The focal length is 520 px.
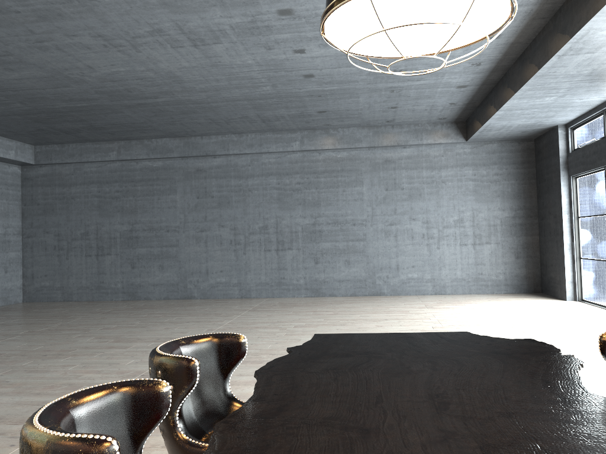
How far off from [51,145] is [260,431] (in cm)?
1484

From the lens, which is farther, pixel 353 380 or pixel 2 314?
pixel 2 314

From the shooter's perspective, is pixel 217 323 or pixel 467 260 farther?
pixel 467 260

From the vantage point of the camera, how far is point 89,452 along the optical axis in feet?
3.45

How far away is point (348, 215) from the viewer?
533 inches

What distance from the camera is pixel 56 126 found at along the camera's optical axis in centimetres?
1228

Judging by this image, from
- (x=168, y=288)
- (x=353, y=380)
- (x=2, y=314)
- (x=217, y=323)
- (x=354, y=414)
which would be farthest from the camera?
(x=168, y=288)

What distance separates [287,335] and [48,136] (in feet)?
29.7

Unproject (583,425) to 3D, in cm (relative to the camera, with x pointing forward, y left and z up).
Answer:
(151, -81, -59)

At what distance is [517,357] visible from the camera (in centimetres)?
237

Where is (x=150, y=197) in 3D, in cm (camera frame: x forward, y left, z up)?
(1423, 413, 67)

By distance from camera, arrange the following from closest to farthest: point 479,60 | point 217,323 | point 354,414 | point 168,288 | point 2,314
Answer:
point 354,414 < point 479,60 < point 217,323 < point 2,314 < point 168,288

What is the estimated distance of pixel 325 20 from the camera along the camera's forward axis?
1.65 metres

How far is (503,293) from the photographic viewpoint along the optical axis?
1302 cm

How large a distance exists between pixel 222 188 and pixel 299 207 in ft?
7.06

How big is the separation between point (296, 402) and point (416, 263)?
1185cm

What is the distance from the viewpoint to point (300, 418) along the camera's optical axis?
5.42 ft

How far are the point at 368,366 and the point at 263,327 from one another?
6.91 meters

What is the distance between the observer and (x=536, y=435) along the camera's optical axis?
1.44 metres

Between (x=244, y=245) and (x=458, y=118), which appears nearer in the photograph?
(x=458, y=118)

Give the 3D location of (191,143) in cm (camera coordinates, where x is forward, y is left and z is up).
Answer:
(1396, 297, 209)

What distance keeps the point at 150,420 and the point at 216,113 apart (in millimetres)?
10578

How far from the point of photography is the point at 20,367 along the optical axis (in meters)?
6.55
